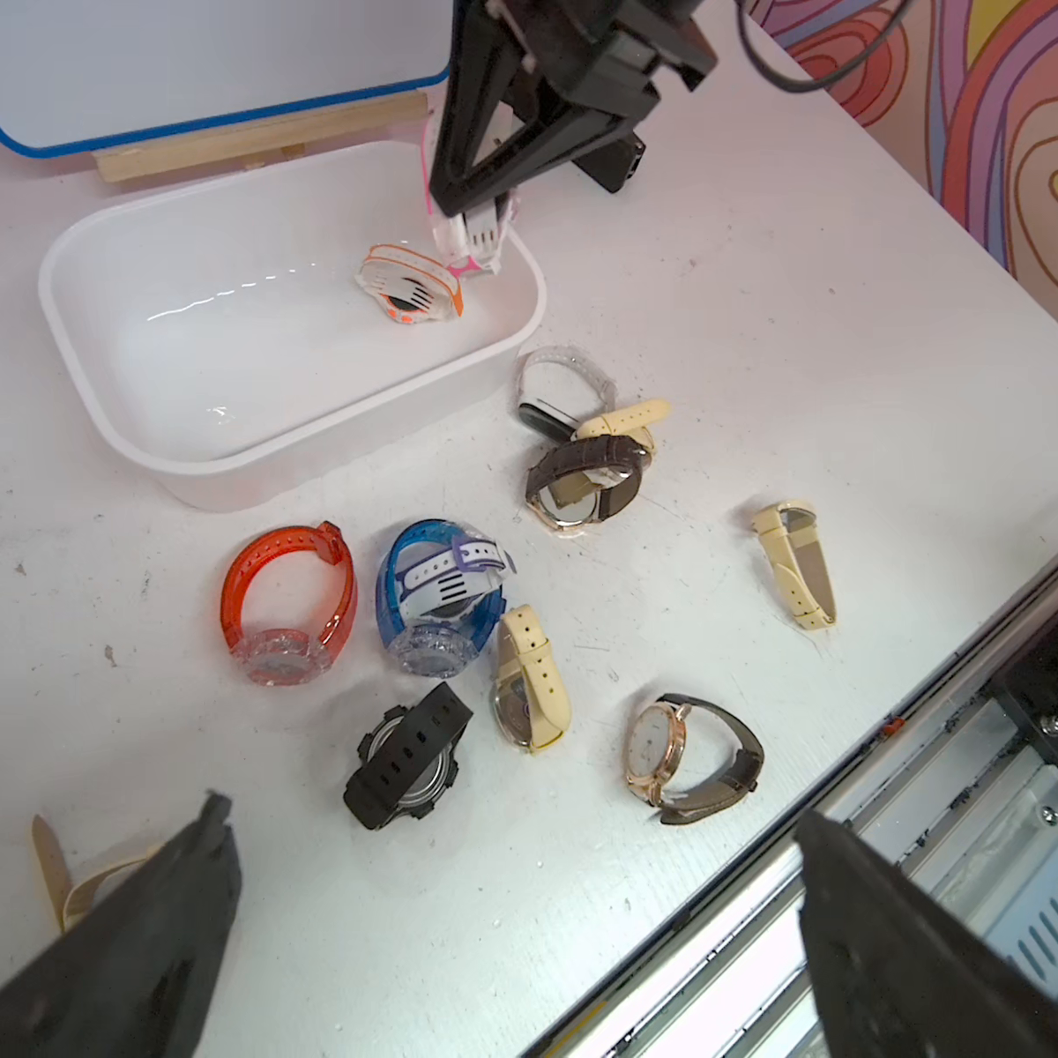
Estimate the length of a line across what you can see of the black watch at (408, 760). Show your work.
Real size ~ 6.2 cm
Edges: (356, 818), (463, 702)
Size in pixels = sqrt((463 - 356)**2 + (818 - 702)**2) = 158 px
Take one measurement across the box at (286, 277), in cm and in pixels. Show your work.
Real size ~ 17.1 cm
Edges: (239, 172), (366, 452)
Size in pixels = sqrt((366 - 239)**2 + (452 - 172)**2) = 307 px
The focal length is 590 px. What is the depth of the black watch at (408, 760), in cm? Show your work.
Depth = focal length * real size / size in pixels = 590 * 6.2 / 158 = 23.2 cm
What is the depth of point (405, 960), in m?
0.26
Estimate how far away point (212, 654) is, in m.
0.29
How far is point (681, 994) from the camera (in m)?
0.27
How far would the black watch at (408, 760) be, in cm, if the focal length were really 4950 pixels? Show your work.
Depth = focal length * real size / size in pixels = 4950 * 6.2 / 158 = 194.2 cm
